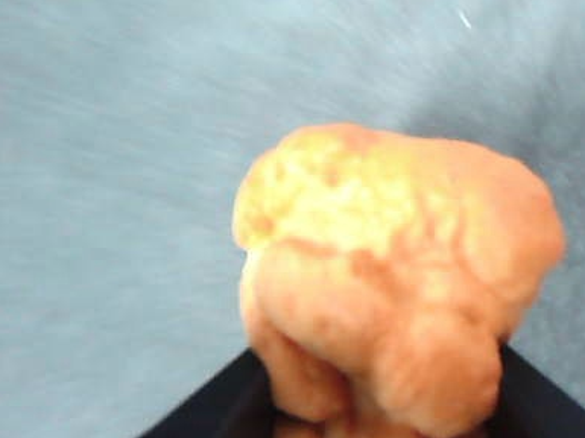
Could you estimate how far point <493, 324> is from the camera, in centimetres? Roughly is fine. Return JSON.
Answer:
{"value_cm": 9}
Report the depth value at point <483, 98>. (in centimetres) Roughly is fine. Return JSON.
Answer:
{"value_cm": 17}
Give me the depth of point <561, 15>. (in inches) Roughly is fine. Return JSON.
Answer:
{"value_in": 7}
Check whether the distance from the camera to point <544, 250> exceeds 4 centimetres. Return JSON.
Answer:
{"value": true}
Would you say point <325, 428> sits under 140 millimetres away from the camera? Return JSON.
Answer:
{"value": true}
